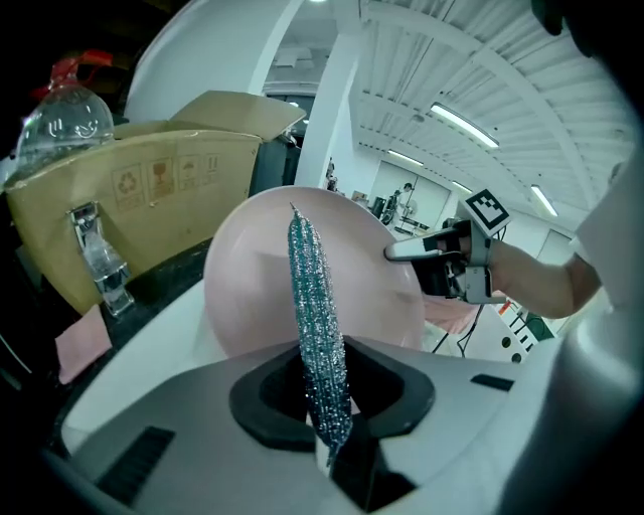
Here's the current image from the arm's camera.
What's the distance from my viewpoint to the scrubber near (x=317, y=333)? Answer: Approximately 7.2 cm.
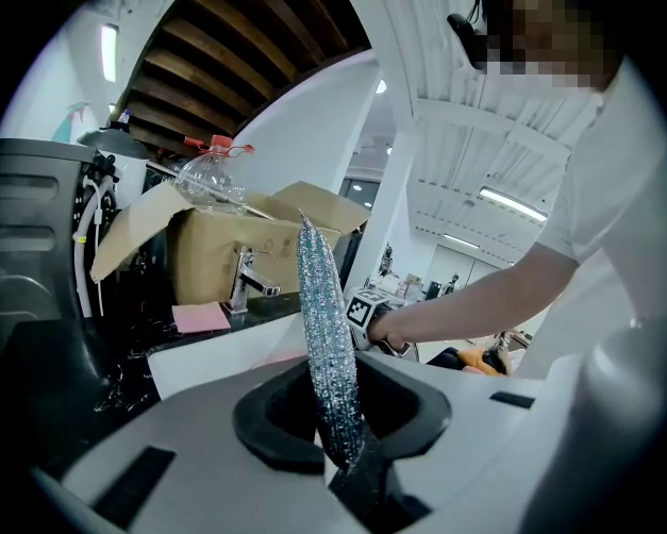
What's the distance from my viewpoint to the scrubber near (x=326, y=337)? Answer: Approximately 7.0 cm.
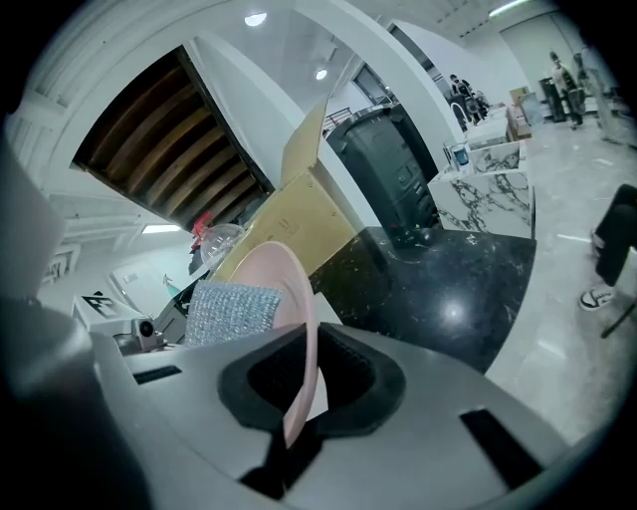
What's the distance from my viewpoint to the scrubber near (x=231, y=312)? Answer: Approximately 10.4 cm.
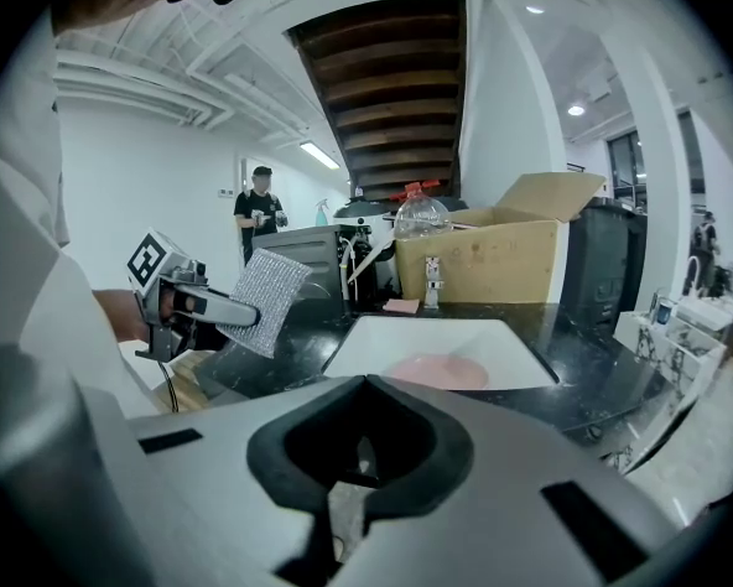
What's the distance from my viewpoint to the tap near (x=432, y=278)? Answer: Approximately 55.2 cm.
